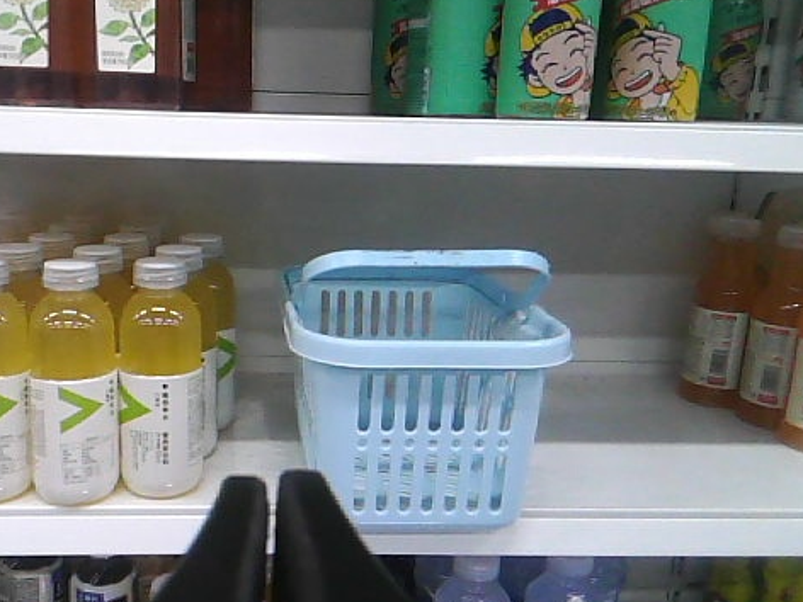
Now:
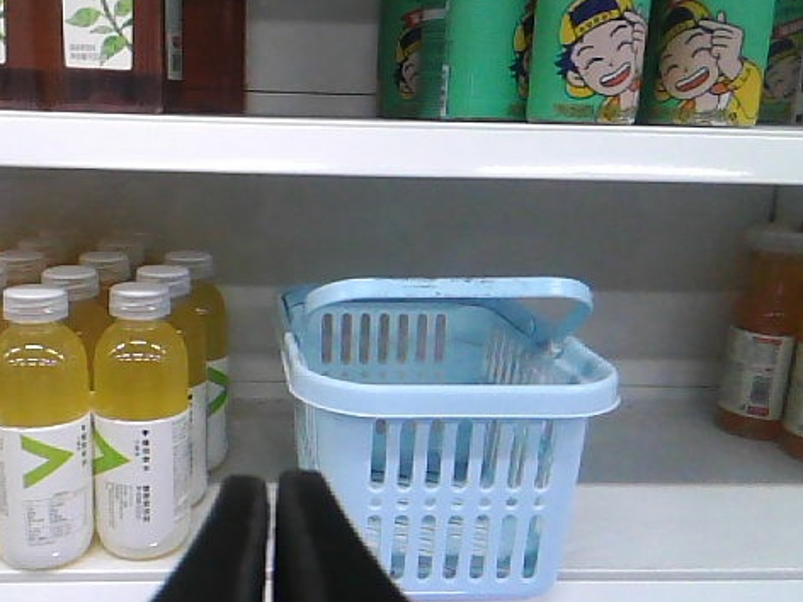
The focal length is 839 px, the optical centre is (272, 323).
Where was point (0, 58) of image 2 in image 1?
[44, 63]
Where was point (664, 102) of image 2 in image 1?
[615, 101]
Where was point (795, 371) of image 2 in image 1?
[748, 344]
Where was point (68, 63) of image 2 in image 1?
[101, 67]
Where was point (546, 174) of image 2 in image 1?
[509, 162]
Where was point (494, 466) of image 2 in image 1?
[464, 412]
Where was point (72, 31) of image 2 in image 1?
[104, 40]
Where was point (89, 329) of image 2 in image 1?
[116, 298]
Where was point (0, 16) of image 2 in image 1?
[44, 27]
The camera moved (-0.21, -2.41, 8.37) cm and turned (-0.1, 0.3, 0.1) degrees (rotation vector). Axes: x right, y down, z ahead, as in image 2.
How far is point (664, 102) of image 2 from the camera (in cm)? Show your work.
Same point in image 1: (615, 101)
Lens distortion: small
Without the rotation = (615, 101) rotated by (0.1, -0.3, -0.1) degrees = (610, 99)
Disparity in x = 610 − 664 = -54 px
Pixels from centre = 610 − 272 = 338 px
Depth = (focal length × move right − pixels from centre × move ahead) / disparity = (839 × (-0.21) − 338 × 8.37) / (-54) = (-176.19 − 2829.06) / (-54) = -3005.25 / (-54) = 55.7 cm
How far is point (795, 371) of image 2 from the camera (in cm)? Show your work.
Same point in image 1: (748, 344)
Lens distortion: small
Without the rotation = (748, 344) rotated by (0.1, -0.3, -0.1) degrees = (742, 342)
Disparity in x = 742 − 795 = -53 px
Pixels from centre = 742 − 272 = 470 px
Depth = (focal length × move right − pixels from centre × move ahead) / disparity = (839 × (-0.21) − 470 × 8.37) / (-53) = (-176.19 − 3933.9) / (-53) = -4110.09 / (-53) = 77.5 cm
